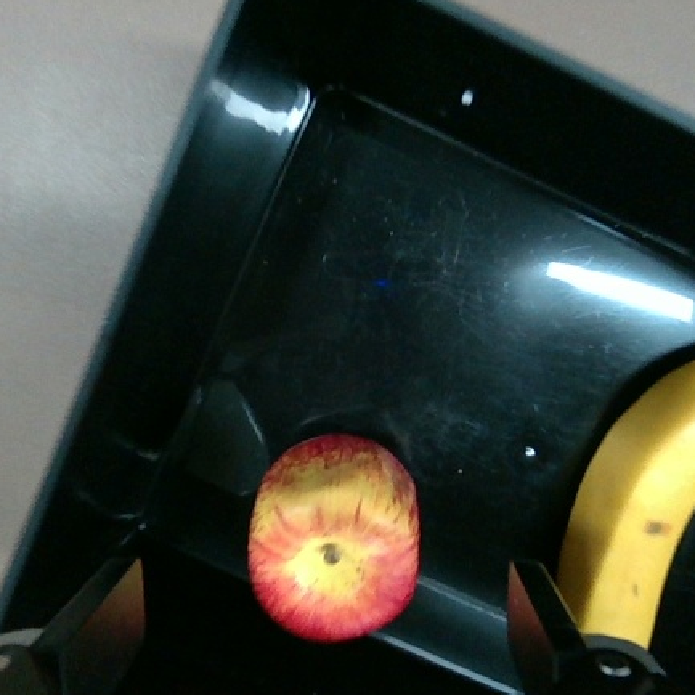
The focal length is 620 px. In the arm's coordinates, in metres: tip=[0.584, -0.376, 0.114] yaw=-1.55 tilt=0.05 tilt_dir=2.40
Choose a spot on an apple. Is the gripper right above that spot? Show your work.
Apple: pixel (334, 536)
Spot straight below the gripper: (341, 515)
Offset right in the picture ≈ -0.003 m
Offset up in the picture ≈ -0.008 m
Picture right, in the arm's axes = (cos(yaw), sin(yaw)) = (cos(-1.55), sin(-1.55)) = (0.021, -1.000)
Picture up, in the arm's axes = (-sin(yaw), cos(yaw)) = (1.000, 0.021)
Move = offset right × picture right + offset up × picture up = -0.003 × (0.021, -1.000) + (-0.008) × (1.000, 0.021) = (-0.008, 0.003) m
Goal = tip + move = (0.584, -0.376) + (-0.008, 0.003) = (0.576, -0.373) m
Length of the move = √((-0.008)² + 0.003²) = 0.009 m
Lined up (within 0.02 m)? 0.009 < 0.02, so yes
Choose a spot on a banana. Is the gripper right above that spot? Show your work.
Banana: pixel (647, 499)
Spot straight below the gripper: (341, 515)
Offset right in the picture ≈ 0.116 m
Offset up in the picture ≈ -0.003 m
Picture right, in the arm's axes = (cos(yaw), sin(yaw)) = (cos(-1.55), sin(-1.55)) = (0.021, -1.000)
Picture up, in the arm's axes = (-sin(yaw), cos(yaw)) = (1.000, 0.021)
Move = offset right × picture right + offset up × picture up = 0.116 × (0.021, -1.000) + (-0.003) × (1.000, 0.021) = (-0.001, -0.116) m
Goal = tip + move = (0.584, -0.376) + (-0.001, -0.116) = (0.583, -0.492) m
Length of the move = √((-0.001)² + (-0.116)²) = 0.116 m
Lined up (within 0.02 m)? 0.116 ≥ 0.02, so no
